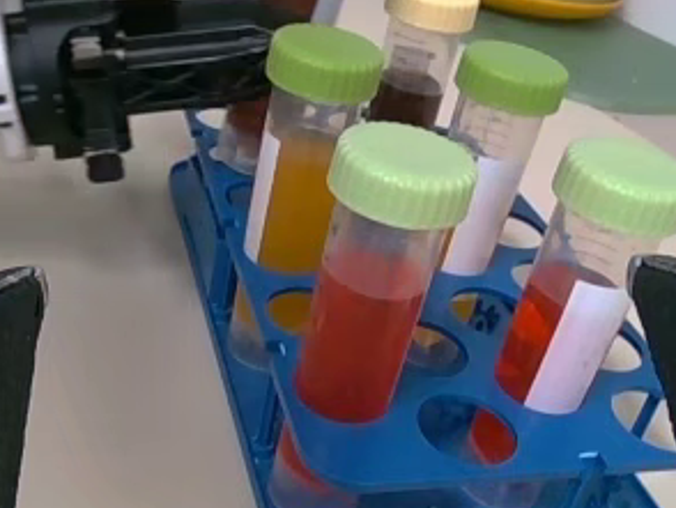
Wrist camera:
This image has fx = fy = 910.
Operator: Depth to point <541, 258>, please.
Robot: Approximately 24.5 cm.
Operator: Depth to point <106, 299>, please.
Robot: Approximately 32.9 cm.
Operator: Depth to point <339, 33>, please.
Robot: Approximately 26.7 cm.
